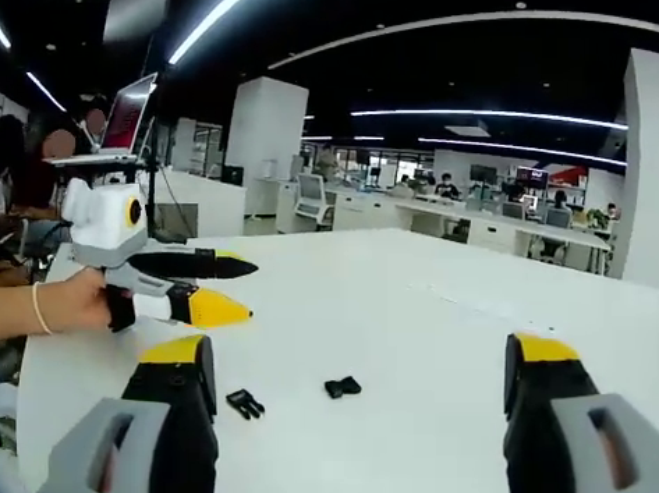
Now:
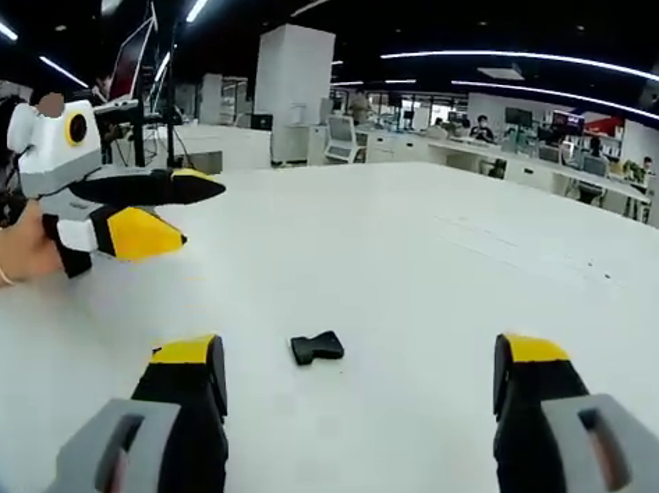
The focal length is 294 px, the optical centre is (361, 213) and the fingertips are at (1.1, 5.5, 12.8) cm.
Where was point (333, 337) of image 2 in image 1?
[352, 380]
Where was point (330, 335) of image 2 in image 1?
[350, 379]
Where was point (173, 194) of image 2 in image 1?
[214, 270]
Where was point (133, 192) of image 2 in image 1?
[178, 266]
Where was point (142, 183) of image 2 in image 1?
[188, 259]
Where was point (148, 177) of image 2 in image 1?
[193, 255]
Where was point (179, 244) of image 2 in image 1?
[245, 316]
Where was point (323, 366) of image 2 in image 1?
[347, 400]
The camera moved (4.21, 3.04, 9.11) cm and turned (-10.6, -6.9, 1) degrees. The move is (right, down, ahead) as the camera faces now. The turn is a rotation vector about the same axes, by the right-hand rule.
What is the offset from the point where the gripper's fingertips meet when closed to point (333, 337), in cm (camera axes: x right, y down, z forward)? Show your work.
Match in image 1: (352, 380)
Lens distortion: large, but it mostly cancels out here
Without the rotation = (352, 380) rotated by (10.6, 6.9, -1) degrees = (389, 314)
Shift in x = 389 − 333 = 56 px
Pixels from centre = 389 − 361 = 28 px
Depth = (focal length × move right − pixels from centre × move ahead) / shift = (294 × 4.21 − 28 × 9.11) / 56 = (1237.74 − 255.08) / 56 = 982.66 / 56 = 17.5 cm
Right of the camera ≈ -1.8 cm
Down from the camera ≈ 8.0 cm
From the fingertips = (right, down, depth) − fingertips = (-1.8, 8.0, 17.5) − (1.1, 5.5, 12.8) = (-2.9, 2.5, 4.7) cm
Would the fingertips close on that exact spot? no
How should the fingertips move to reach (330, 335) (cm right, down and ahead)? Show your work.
Match in image 1: (350, 379)
Lens distortion: large, but it mostly cancels out here
Without the rotation = (350, 379) rotated by (10.6, 6.9, -1) degrees = (387, 314)
Shift in x = 387 − 330 = 57 px
Pixels from centre = 387 − 361 = 26 px
Depth = (focal length × move right − pixels from centre × move ahead) / shift = (294 × 4.21 − 26 × 9.11) / 57 = (1237.74 − 236.86) / 57 = 1000.88 / 57 = 17.6 cm
Right of the camera ≈ -2.0 cm
Down from the camera ≈ 7.8 cm
From the fingertips = (right, down, depth) − fingertips = (-2.0, 7.8, 17.6) − (1.1, 5.5, 12.8) = (-3.1, 2.3, 4.8) cm
Would the fingertips close on that exact spot? no
